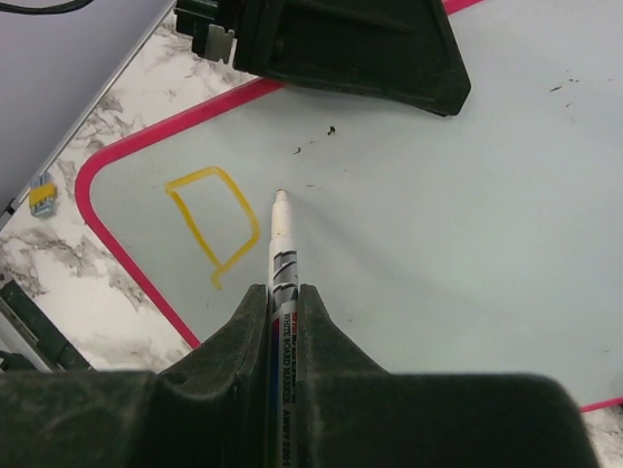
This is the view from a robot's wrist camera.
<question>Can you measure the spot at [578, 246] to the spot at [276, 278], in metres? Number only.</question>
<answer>0.156</answer>
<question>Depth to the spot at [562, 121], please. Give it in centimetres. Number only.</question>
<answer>17.3</answer>
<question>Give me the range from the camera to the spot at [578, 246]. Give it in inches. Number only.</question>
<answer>8.3</answer>
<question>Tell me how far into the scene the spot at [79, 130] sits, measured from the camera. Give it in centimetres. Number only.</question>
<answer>52.5</answer>
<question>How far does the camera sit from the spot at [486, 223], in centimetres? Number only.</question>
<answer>20.0</answer>
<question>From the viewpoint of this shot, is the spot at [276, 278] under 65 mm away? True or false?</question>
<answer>false</answer>
